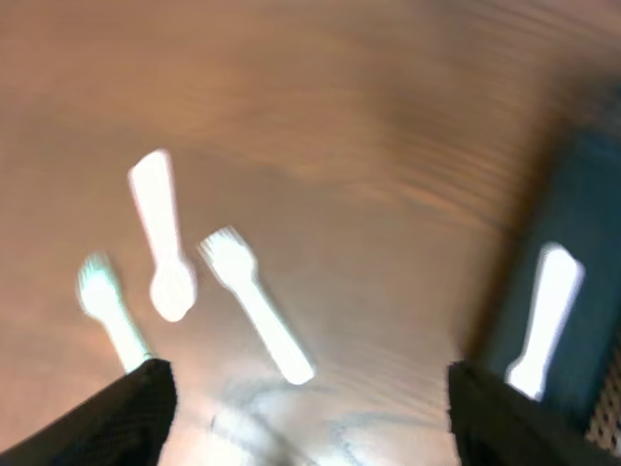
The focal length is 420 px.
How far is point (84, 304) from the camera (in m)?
0.419
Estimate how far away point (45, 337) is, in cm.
42.2
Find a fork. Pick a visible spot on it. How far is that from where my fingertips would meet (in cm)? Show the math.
Where the fingertips would meet: at (300, 382), depth ≈ 9.5 cm
Fork: at (228, 254), depth ≈ 40.7 cm
Forward = object depth - fingertip depth = 40.7 - 9.5 = 31.2 cm
Right of the fingertips ≈ -7.3 cm
Down from the fingertips ≈ -1.4 cm
Total distance = √(forward² + right² + down²) = √(31.2² + (-7.3)² + (-1.4)²) = 32.1 cm
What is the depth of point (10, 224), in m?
0.436
